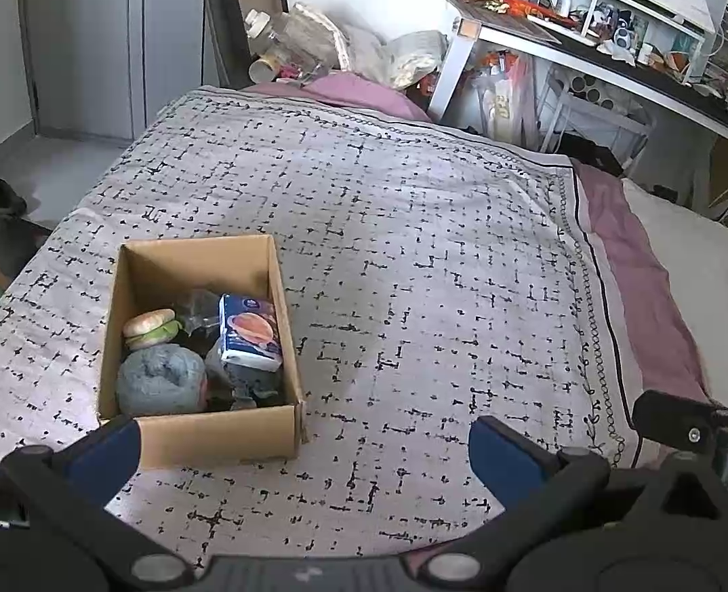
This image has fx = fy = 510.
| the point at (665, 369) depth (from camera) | 55.5 cm |
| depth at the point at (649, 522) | 6.6 cm |
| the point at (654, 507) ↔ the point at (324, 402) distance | 41.0 cm |
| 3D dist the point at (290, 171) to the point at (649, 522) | 72.7 cm |
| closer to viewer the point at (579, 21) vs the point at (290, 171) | the point at (290, 171) |
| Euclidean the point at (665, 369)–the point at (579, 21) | 90.0 cm |
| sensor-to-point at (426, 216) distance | 69.7 cm |
